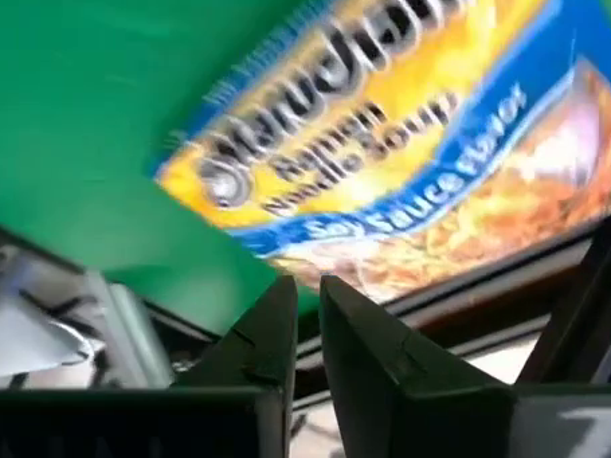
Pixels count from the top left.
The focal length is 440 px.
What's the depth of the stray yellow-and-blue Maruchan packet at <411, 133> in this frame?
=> Maybe 5.1 inches.
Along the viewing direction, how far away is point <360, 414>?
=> Somewhere near 2.9 inches.
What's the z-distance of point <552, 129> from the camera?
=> Depth: 5.1 inches.
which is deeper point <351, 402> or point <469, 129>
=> That's point <469, 129>.
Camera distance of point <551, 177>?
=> About 5.6 inches.
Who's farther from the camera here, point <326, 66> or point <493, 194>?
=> Point <493, 194> is deeper.
